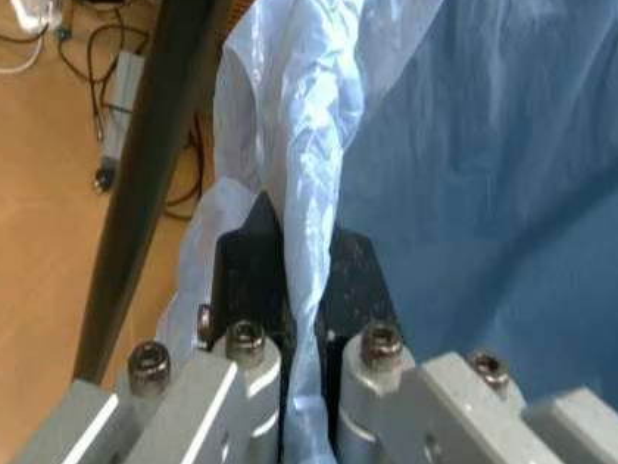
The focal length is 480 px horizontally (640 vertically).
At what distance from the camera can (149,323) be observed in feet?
2.726

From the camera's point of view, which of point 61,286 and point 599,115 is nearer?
point 599,115

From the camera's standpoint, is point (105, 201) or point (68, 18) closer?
point (105, 201)

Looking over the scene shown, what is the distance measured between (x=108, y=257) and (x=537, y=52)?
1.185 feet

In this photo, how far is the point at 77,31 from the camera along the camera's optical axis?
107.9 cm

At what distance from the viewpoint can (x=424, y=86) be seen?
7.34 inches

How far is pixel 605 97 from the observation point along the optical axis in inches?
7.30

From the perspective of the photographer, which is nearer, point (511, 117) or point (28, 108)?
point (511, 117)

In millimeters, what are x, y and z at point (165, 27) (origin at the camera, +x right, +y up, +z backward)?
(-97, 104, -312)

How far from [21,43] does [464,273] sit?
109.6cm

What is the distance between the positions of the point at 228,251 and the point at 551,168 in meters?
0.146

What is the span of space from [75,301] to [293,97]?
81.6 cm

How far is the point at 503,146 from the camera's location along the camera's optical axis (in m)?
0.199

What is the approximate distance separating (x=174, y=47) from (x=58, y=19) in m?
0.921

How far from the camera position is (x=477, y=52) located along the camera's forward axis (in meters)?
0.181

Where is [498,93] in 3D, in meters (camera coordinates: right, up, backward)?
(0.070, 0.039, -0.189)

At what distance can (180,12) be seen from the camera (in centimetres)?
30.4

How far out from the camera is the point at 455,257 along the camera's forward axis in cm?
22.2

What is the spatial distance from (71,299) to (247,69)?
791mm

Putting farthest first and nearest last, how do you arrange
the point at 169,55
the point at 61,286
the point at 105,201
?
the point at 105,201 → the point at 61,286 → the point at 169,55

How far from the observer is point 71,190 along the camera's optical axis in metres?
0.893

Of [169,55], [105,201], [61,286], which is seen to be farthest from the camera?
[105,201]

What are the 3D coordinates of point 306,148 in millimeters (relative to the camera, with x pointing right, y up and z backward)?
(-1, 14, -105)
